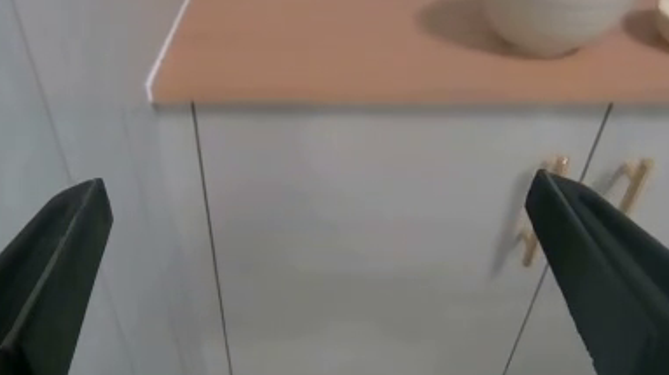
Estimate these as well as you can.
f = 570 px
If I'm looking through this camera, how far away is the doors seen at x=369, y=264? I'd say 68.8 centimetres.
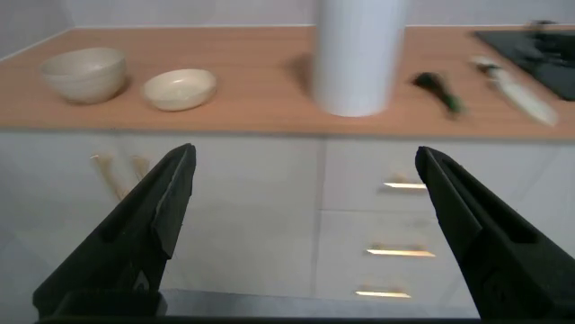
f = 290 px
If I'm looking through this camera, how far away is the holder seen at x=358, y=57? I'd say 43.5 centimetres.
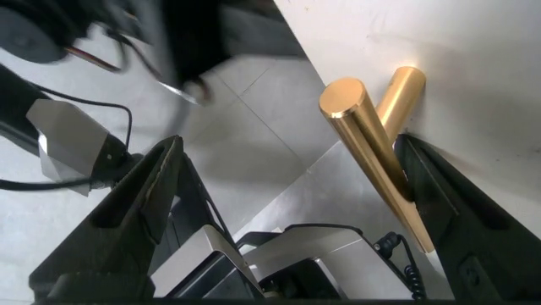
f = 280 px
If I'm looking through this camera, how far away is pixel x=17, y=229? I'd say 68.5 centimetres.
